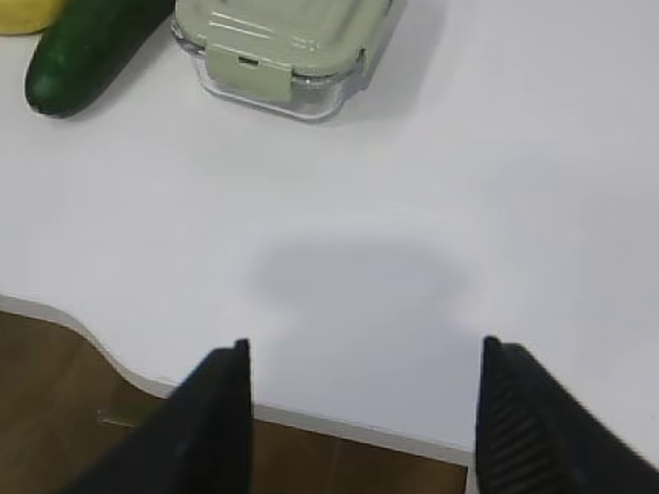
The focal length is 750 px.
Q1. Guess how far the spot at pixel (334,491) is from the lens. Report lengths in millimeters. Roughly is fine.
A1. It's 1107 millimeters away.

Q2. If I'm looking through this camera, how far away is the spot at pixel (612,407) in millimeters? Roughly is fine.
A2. Roughly 341 millimeters.

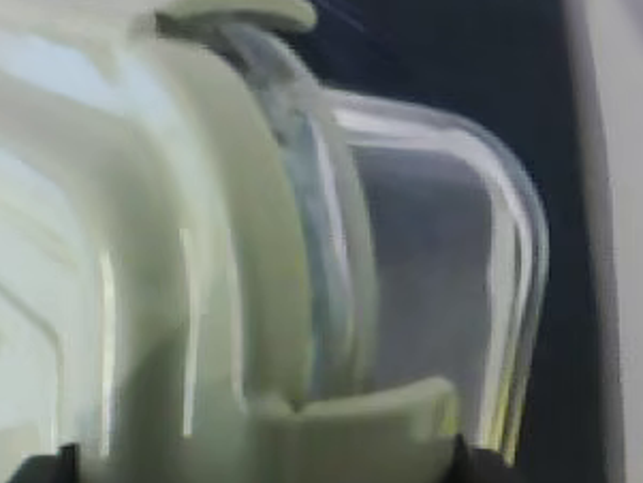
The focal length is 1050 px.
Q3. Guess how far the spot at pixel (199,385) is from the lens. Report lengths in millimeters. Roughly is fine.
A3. It's 90 millimeters away.

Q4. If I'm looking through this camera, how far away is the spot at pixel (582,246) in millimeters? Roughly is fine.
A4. Roughly 342 millimeters.

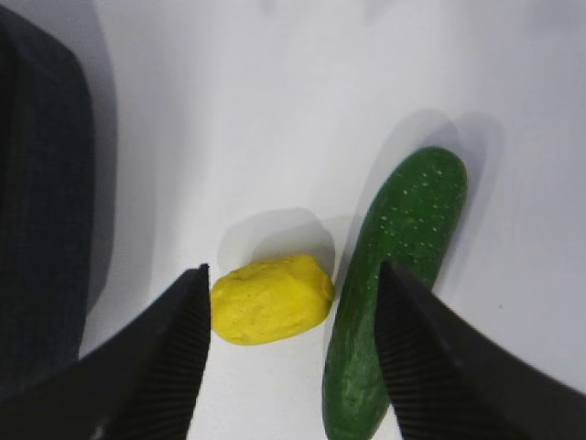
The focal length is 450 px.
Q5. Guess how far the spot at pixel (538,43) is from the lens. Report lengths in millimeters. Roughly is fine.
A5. It's 244 millimeters away.

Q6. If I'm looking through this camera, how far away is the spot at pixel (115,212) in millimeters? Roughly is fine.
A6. Roughly 304 millimeters.

